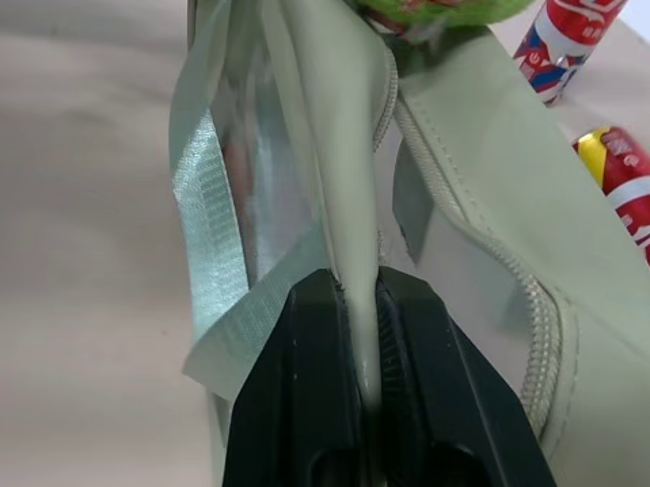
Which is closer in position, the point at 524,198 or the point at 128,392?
the point at 524,198

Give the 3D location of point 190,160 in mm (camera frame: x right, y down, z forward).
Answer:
(-52, -32, 206)

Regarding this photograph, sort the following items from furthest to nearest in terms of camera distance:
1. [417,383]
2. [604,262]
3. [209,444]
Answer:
[209,444], [604,262], [417,383]

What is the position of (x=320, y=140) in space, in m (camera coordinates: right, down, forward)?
(-0.001, -0.021, 0.108)

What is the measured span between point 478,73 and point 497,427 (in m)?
0.108

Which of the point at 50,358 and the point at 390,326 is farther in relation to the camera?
the point at 50,358

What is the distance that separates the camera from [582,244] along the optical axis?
114 millimetres

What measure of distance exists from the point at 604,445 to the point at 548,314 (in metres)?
0.023

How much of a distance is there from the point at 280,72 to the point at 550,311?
0.085 m

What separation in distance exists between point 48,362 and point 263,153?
0.131 m

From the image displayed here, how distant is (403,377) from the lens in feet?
0.219

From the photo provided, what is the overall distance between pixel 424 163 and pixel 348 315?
5.9 cm

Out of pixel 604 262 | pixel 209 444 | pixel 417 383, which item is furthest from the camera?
pixel 209 444

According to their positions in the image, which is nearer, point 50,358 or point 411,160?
point 411,160

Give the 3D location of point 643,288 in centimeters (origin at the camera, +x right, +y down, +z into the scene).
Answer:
(6.2, 0.9, 10.6)

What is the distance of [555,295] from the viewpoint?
3.68 inches

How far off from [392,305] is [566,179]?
2.94 inches

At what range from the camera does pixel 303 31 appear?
0.404ft

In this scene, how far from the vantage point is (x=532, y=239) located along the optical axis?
0.372ft

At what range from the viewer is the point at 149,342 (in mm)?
230

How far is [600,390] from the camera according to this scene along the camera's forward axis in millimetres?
88

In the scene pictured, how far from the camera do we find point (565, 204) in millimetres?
123

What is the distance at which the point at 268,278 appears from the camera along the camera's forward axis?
0.381 ft
